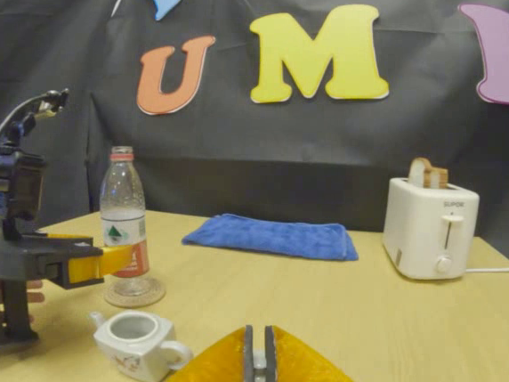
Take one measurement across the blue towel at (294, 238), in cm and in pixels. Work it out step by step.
True size ≈ 35.3 cm
Opposite edges: (196, 230), (353, 243)
Size in the image = √((353 − 196)² + (243 − 230)²) = 158 px
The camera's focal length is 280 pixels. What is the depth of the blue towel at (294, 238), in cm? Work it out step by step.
Depth = focal length × true size / size in the image = 280 × 35.3 / 158 = 62.6 cm
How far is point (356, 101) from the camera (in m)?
0.586
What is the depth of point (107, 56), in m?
0.957
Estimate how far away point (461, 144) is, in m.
0.481
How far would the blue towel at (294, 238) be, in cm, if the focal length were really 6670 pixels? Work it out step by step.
Depth = focal length × true size / size in the image = 6670 × 35.3 / 158 = 1490.2 cm
